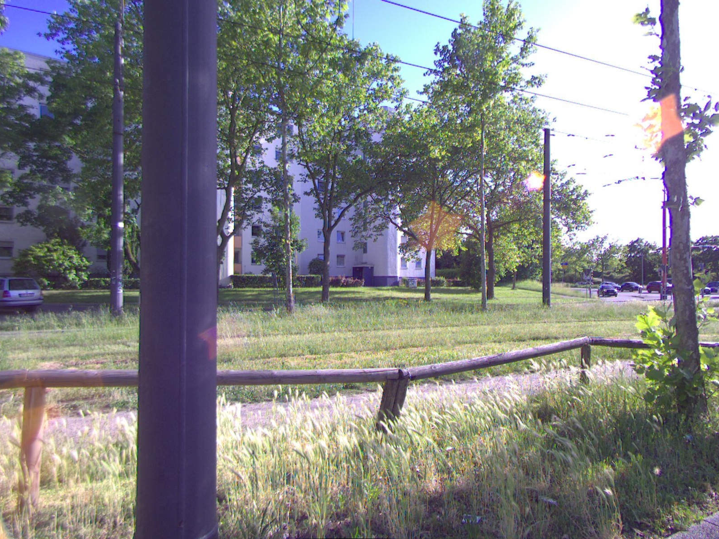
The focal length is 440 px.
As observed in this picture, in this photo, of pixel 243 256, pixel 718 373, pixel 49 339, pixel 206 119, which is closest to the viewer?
pixel 206 119

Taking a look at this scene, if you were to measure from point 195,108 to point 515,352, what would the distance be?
22.8 ft

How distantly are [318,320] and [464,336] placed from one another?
4282 mm

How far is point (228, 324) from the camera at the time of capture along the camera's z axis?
11.3 m

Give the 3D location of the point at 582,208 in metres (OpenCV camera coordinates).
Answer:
(16.28, -4.25, 32.60)

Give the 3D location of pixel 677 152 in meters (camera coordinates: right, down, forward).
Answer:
(3.11, -1.10, 4.37)

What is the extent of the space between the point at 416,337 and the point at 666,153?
6.31m

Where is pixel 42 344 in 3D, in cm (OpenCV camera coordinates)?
(-607, 139, 839)

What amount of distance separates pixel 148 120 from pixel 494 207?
109ft

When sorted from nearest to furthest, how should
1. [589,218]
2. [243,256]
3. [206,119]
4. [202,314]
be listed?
1. [206,119]
2. [202,314]
3. [589,218]
4. [243,256]

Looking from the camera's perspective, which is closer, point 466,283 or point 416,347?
point 416,347

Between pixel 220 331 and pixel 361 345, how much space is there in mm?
3818

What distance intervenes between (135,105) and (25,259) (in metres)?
37.2

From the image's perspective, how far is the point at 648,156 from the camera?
4746 mm

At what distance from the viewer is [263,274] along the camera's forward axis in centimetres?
4185

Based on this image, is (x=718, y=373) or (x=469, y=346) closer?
(x=718, y=373)

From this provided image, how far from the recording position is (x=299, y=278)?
44.2 meters

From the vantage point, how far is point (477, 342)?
923 centimetres

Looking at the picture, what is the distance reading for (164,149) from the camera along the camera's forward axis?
5.94 ft

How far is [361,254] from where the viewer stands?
5473 cm

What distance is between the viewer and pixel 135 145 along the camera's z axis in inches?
69.7

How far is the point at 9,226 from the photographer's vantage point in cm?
3467

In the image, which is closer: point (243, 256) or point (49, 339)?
point (49, 339)
